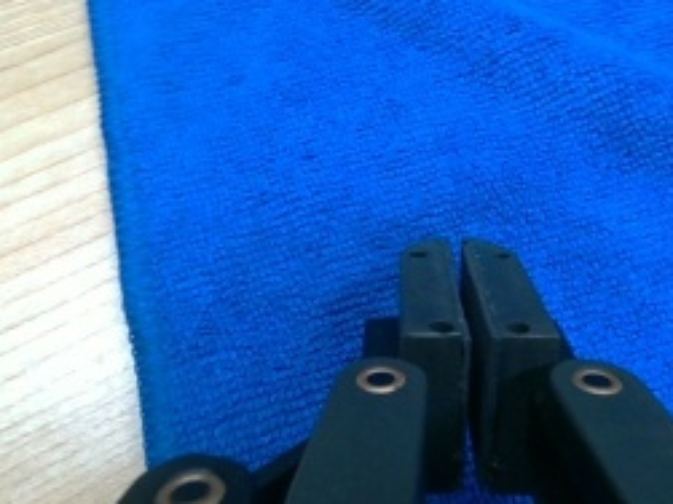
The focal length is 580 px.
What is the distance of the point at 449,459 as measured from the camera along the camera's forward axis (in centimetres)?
7.7

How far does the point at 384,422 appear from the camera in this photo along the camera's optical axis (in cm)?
6.3

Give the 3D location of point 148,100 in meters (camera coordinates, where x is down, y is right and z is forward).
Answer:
(-0.037, -0.045, 0.147)

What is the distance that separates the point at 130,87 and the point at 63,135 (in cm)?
1.9

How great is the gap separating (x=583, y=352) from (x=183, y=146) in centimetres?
9.9

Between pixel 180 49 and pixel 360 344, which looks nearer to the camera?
pixel 360 344

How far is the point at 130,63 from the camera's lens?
15.2 cm

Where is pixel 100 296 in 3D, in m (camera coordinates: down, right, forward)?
(0.009, -0.049, 0.128)

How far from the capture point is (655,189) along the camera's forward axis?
128 mm

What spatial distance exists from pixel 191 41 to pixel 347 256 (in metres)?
0.077

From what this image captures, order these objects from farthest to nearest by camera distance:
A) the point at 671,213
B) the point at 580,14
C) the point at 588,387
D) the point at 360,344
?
the point at 580,14, the point at 671,213, the point at 360,344, the point at 588,387

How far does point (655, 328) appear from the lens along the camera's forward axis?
0.097 meters

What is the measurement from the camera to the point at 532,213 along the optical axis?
0.386 feet

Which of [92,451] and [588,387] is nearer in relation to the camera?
[588,387]

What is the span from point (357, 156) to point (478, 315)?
0.211 feet

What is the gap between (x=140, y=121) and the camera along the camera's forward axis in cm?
14.4

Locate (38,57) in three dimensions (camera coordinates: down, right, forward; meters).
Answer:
(-0.049, -0.075, 0.155)

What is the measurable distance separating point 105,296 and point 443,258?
74mm

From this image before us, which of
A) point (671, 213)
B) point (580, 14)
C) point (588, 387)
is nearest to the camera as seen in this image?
point (588, 387)

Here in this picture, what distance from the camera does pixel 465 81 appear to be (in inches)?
5.74

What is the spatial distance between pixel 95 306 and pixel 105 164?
3.5cm

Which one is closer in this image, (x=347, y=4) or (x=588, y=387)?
(x=588, y=387)

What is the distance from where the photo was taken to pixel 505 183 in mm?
129
